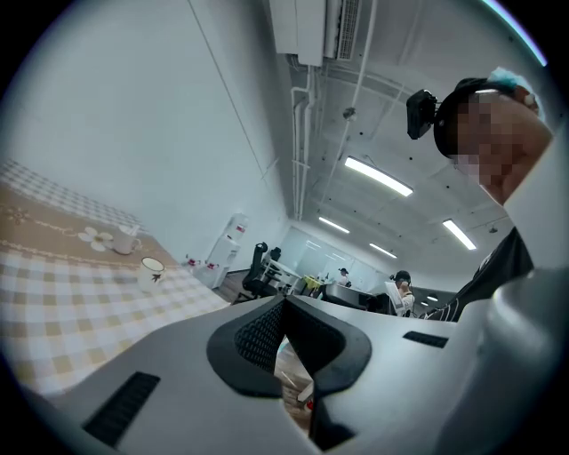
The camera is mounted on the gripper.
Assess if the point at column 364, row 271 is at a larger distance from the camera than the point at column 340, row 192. yes
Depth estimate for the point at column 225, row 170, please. around 1.51 m
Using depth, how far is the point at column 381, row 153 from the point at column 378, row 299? around 3.09 m
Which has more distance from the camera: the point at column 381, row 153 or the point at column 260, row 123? the point at column 381, row 153
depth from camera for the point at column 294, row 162 around 2.45 m
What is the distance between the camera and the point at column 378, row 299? around 0.20 m
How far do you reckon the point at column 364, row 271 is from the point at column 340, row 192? around 3.28 m
